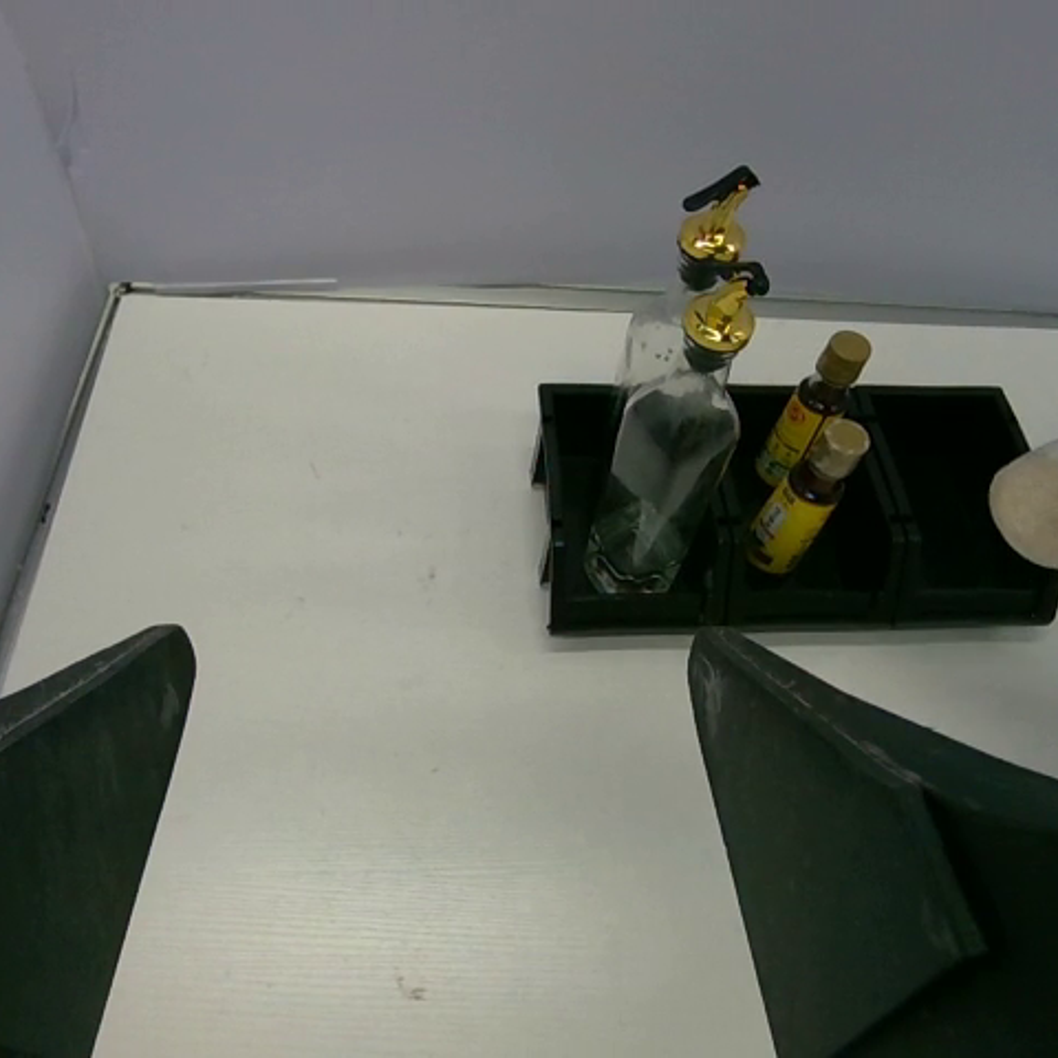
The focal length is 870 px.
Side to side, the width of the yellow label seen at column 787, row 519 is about 40 millimeters.
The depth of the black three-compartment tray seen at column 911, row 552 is 580 millimeters.
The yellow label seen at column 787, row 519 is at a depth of 583 millimeters.
